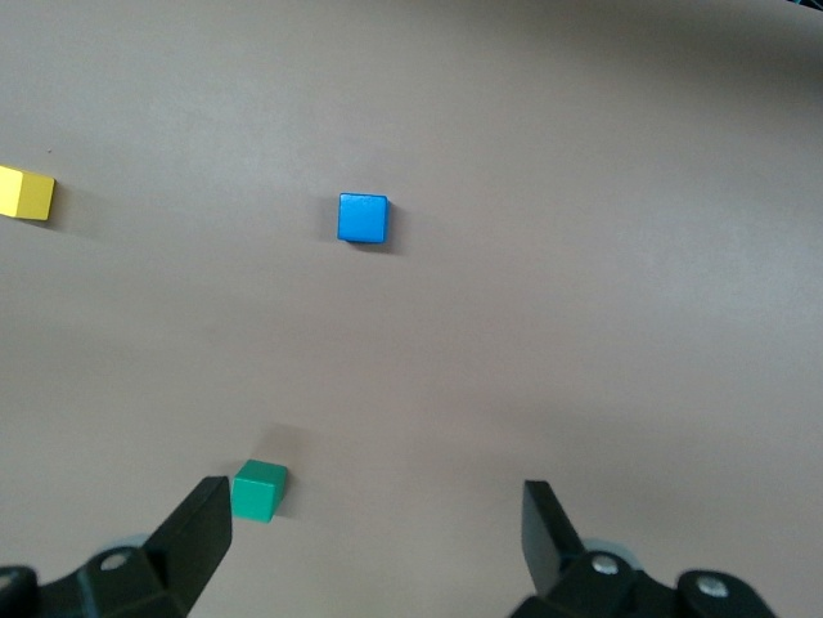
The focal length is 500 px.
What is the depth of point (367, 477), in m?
0.614
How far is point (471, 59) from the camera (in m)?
0.551
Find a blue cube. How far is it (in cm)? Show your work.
Position in the image: (363, 216)
Endpoints: (337, 217), (388, 219)
Apparent span = √((388 − 337)² + (219 − 217)²) = 51 px
Physical span ≈ 5.4 cm
Distance = focal length × physical span ÷ apparent span = 500 × 5.4 ÷ 51 = 52.9 cm
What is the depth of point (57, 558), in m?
0.632
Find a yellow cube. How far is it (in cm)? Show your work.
Position in the image: (25, 193)
Endpoints: (18, 218), (29, 171)
Apparent span = √((29 − 18)² + (218 − 171)²) = 48 px
Physical span ≈ 5.2 cm
Distance = focal length × physical span ÷ apparent span = 500 × 5.2 ÷ 48 = 54.2 cm
